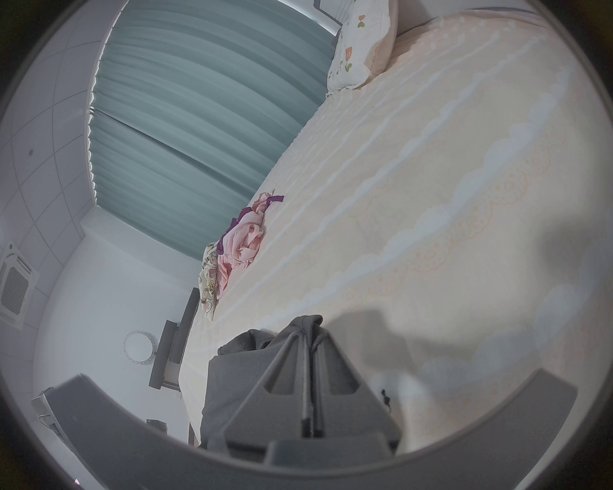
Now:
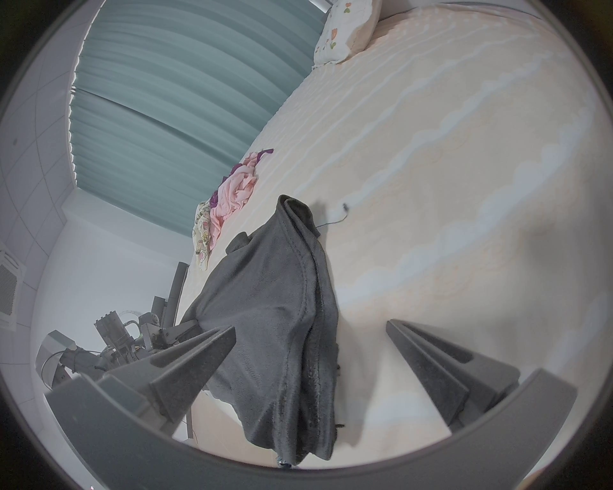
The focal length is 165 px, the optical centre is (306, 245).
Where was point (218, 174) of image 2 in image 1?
[232, 206]
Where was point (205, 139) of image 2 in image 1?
[220, 169]
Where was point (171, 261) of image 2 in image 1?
[185, 285]
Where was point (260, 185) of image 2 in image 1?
[266, 245]
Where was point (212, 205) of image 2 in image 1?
[219, 251]
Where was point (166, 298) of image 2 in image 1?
[178, 322]
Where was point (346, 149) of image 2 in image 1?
[395, 258]
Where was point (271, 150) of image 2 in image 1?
[281, 197]
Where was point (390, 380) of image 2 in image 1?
out of view
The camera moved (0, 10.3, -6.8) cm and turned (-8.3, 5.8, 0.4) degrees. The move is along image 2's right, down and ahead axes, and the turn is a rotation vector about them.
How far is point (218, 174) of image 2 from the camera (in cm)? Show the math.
Match in image 1: (232, 206)
Lens distortion: too large to triangulate
Depth by eye ≈ 163.8 cm
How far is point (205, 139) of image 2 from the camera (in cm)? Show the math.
Match in image 1: (220, 169)
Lens distortion: too large to triangulate
Depth by eye ≈ 128.3 cm
